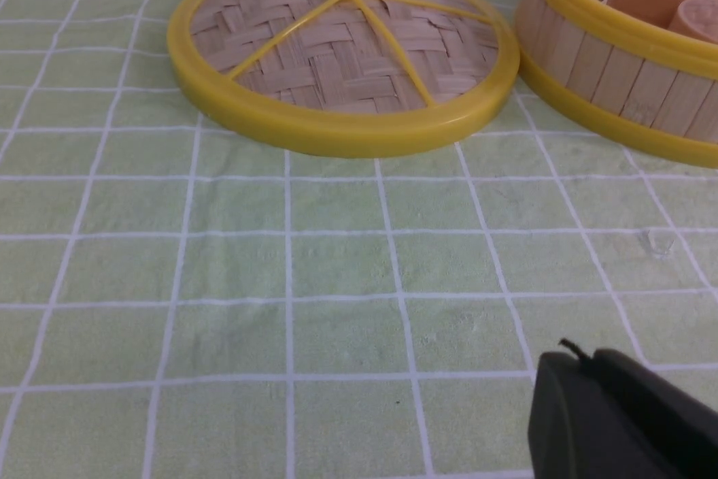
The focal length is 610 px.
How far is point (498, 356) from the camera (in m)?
0.244
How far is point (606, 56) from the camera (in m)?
0.341
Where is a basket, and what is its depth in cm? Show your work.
Location: (668, 92)
Edge pixels: (626, 145), (666, 30)
Size in pixels = sqrt((666 - 626)^2 + (145 - 30)^2) = 122 px
Real size ≈ 6.6 cm
Distance = focal length * real size / size in pixels = 610 * 6.6 / 122 = 33.0 cm
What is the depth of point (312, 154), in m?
0.326
